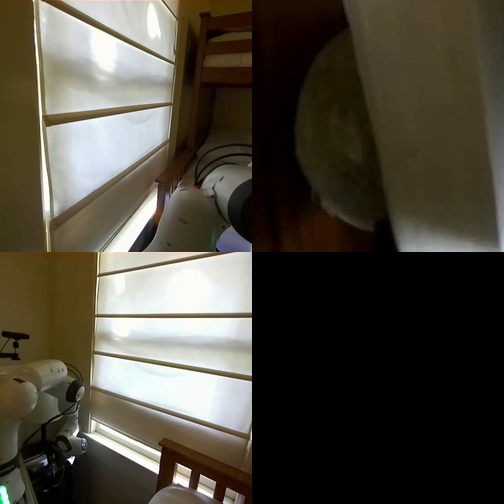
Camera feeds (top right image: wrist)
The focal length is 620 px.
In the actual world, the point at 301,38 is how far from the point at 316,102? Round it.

0.02 m

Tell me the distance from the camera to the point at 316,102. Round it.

0.17 m

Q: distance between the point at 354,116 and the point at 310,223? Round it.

0.03 m

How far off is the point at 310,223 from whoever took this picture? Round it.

0.17 m

